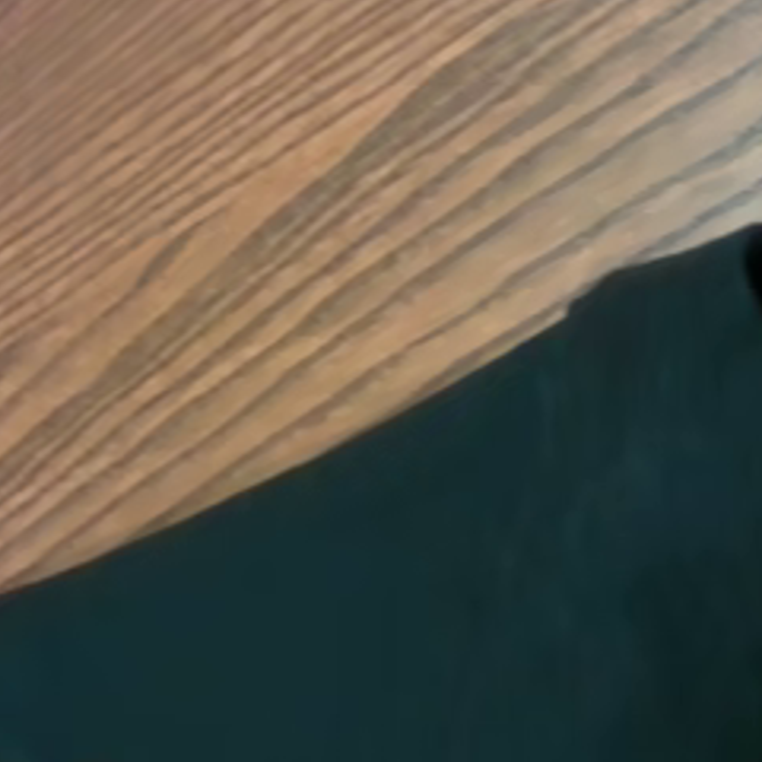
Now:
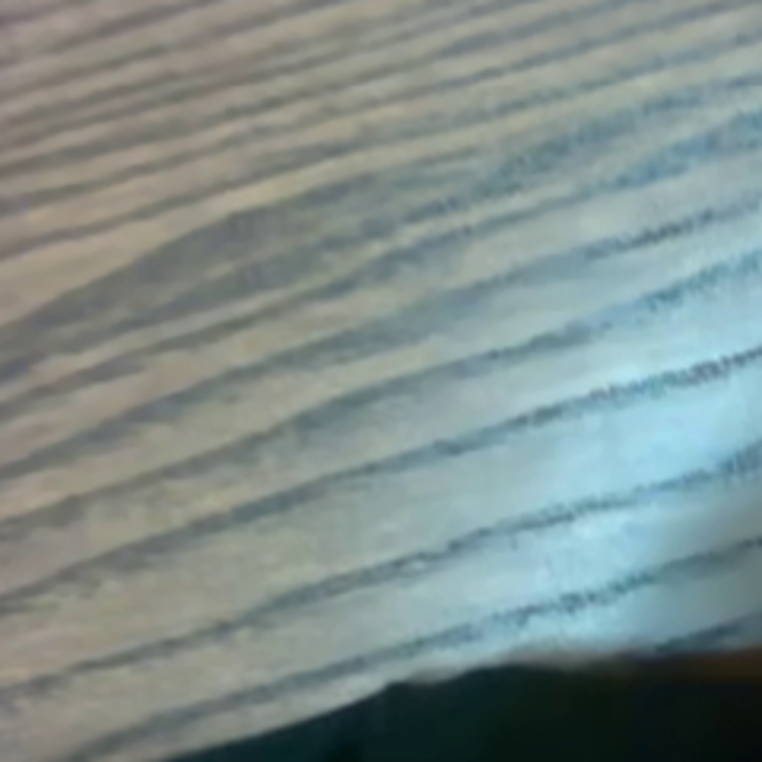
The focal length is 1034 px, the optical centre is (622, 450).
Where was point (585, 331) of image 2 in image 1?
[650, 79]
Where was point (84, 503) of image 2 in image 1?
[397, 254]
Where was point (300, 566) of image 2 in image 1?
[517, 259]
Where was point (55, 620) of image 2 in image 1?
[395, 323]
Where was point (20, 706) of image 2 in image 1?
[387, 374]
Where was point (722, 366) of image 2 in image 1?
[732, 78]
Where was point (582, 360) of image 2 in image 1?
[651, 97]
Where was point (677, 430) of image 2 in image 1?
[712, 124]
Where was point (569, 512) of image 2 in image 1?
[658, 189]
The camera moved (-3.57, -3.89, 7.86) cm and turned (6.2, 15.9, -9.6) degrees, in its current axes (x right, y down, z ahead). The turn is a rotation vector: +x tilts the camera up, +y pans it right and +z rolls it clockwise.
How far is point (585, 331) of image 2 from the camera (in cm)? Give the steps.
Match in image 1: (650, 79)
Lens distortion: small
Without the rotation = (650, 79) rotated by (-6.2, -15.9, 9.6) degrees = (415, 180)
Parallax in x = 415 - 585 = -170 px
Pixels from centre = 415 - 622 = -207 px
Depth = (focal length · move right - pixels from centre · move ahead) / parallax = (1034 · (-3.57) - (-207) · 7.86) / (-170) = (-3691.38 - (-1627.02)) / (-170) = -2064.36 / (-170) = 12.1 cm
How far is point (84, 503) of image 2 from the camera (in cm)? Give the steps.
Match in image 1: (397, 254)
Lens distortion: small
Without the rotation = (397, 254) rotated by (-6.2, -15.9, 9.6) degrees = (108, 291)
Parallax in y = 291 - 503 = -212 px
Pixels from centre = 291 - 450 = -159 px
Depth = (focal length · move down - pixels from centre · move ahead) / parallax = (1034 · (-3.89) - (-159) · 7.86) / (-212) = (-4022.26 - (-1249.74)) / (-212) = -2772.52 / (-212) = 13.1 cm
